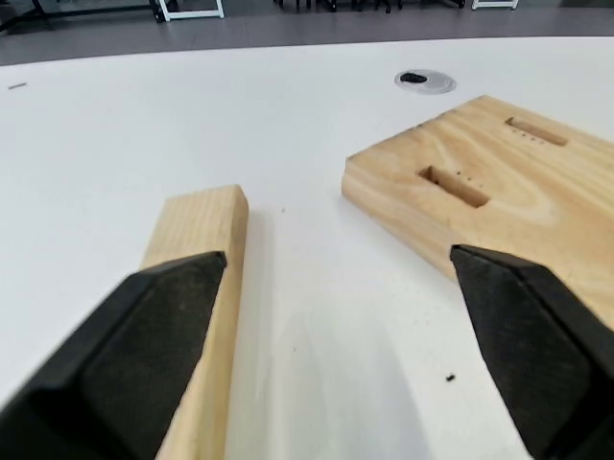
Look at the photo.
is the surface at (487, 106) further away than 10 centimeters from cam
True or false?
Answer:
true
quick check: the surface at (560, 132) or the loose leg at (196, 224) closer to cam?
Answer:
Measured from the camera, the closer of the surface at (560, 132) and the loose leg at (196, 224) is the loose leg at (196, 224).
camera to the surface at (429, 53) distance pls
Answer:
From where the picture was taken, the surface at (429, 53) is about 36.4 centimeters away.
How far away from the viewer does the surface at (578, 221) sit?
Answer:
Along the camera's viewing axis, the surface at (578, 221) is 14.3 centimeters out.
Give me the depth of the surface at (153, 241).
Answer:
The surface at (153, 241) sits 13.1 centimeters from the camera.
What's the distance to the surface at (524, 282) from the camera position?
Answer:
Seen from the camera, the surface at (524, 282) lies at a depth of 6.3 centimeters.
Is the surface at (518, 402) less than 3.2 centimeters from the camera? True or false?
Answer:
false
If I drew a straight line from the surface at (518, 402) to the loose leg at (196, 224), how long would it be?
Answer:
Taking depth into account, the surface at (518, 402) and the loose leg at (196, 224) are 13.9 centimeters apart.
